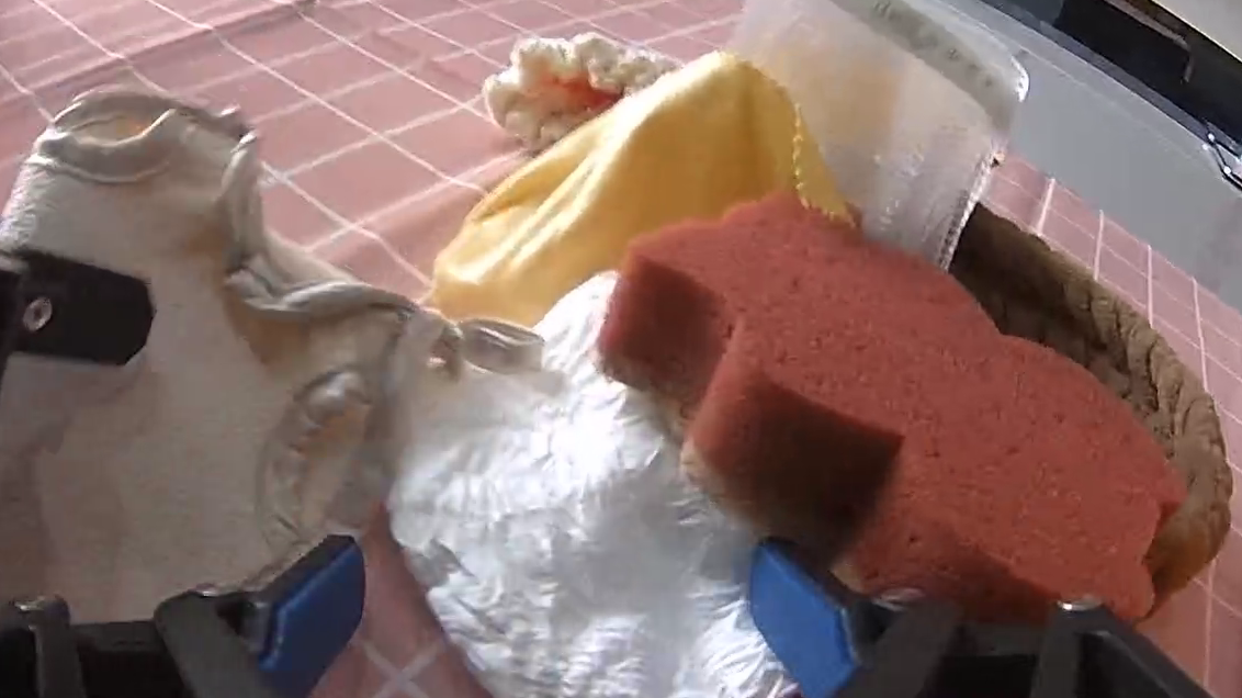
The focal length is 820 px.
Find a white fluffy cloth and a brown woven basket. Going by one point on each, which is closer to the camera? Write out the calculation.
White fluffy cloth: pixel (573, 495), depth ≈ 14.5 cm
Brown woven basket: pixel (1110, 319), depth ≈ 23.0 cm
Compare the depths: 14.5 < 23.0
Closer to the camera: white fluffy cloth
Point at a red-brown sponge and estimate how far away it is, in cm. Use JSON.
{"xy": [881, 408], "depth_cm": 12.9}
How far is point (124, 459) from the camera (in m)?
0.140
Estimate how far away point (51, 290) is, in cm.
10.8
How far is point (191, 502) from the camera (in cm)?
14.6
